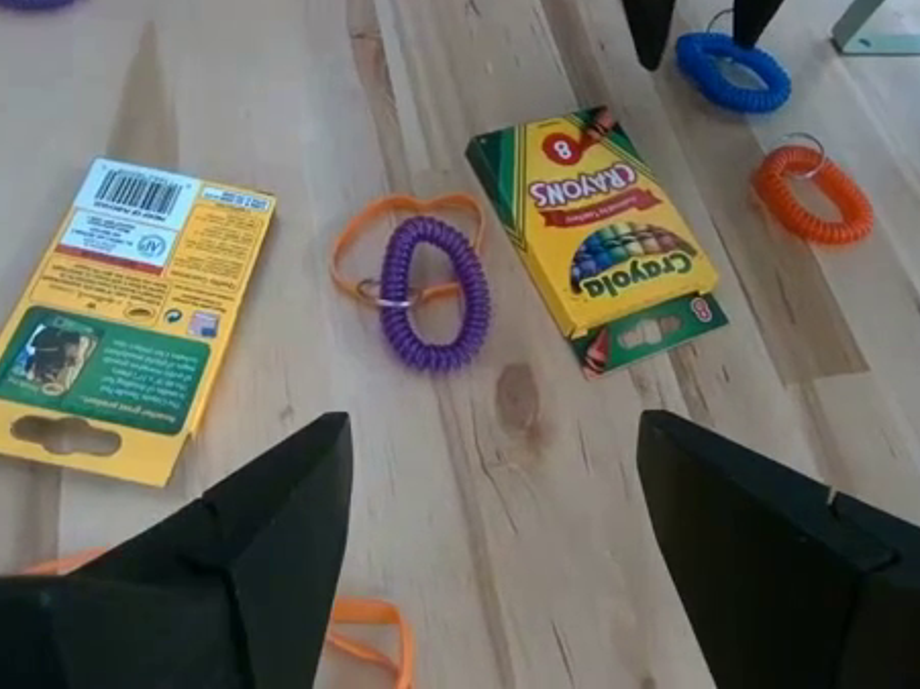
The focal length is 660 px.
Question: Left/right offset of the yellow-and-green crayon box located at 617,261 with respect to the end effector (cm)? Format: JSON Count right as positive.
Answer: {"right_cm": 5.7}

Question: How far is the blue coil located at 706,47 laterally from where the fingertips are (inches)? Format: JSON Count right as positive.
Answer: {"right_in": 4.8}

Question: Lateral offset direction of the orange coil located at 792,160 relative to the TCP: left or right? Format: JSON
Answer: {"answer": "right"}

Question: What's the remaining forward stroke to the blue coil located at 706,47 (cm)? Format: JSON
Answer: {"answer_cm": 26.8}

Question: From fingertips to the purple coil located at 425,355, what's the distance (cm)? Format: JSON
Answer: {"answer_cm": 13.0}

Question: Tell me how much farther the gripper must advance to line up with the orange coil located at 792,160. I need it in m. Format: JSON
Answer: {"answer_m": 0.222}

